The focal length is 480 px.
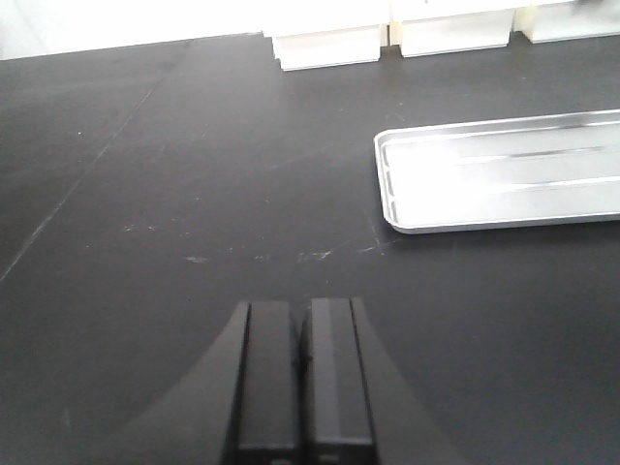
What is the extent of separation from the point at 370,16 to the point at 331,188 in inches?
10.60

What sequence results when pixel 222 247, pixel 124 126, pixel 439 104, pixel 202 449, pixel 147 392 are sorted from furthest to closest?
pixel 124 126 > pixel 439 104 > pixel 222 247 > pixel 147 392 > pixel 202 449

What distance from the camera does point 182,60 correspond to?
726 millimetres

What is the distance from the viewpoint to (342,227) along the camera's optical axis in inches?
13.78

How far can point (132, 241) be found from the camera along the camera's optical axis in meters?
0.373

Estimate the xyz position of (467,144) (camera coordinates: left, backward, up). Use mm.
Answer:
(-143, -409, 58)

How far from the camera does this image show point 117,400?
0.261m

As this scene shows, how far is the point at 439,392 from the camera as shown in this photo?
239 mm

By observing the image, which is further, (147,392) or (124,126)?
(124,126)

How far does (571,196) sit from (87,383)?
1.106 ft

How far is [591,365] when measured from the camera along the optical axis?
9.41 inches

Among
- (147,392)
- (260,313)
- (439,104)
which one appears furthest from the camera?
(439,104)

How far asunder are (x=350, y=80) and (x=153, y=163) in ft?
0.820

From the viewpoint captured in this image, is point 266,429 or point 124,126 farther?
point 124,126

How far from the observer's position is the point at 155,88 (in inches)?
25.42

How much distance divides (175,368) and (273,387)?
207 mm

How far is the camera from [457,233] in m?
0.327

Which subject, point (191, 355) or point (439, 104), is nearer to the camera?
point (191, 355)

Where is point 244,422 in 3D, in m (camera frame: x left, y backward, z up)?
(0.009, -0.078, -0.034)

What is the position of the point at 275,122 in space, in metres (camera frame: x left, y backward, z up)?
(0.027, -0.506, 0.096)

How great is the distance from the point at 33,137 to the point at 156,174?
223 millimetres

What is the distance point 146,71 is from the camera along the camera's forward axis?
71.2 centimetres

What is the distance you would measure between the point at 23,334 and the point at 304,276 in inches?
7.31
